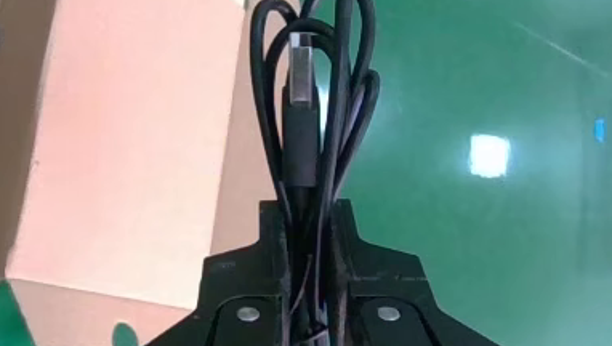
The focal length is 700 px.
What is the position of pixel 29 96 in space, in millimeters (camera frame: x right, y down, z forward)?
(-139, -38, 345)

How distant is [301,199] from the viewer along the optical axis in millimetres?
146

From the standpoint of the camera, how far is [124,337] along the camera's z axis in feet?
1.335

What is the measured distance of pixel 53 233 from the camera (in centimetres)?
34.6

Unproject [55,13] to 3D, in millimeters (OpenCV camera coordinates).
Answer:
(-126, -79, 348)

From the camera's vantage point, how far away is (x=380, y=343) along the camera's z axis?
0.343 feet

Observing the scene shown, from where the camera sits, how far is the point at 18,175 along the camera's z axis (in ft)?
1.107

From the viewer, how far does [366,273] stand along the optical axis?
12.5cm

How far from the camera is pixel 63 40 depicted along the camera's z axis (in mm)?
350

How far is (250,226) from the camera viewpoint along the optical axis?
52.1 cm

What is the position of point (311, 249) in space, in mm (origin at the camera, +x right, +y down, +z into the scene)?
(1, 16, 144)

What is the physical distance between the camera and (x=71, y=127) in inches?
13.90
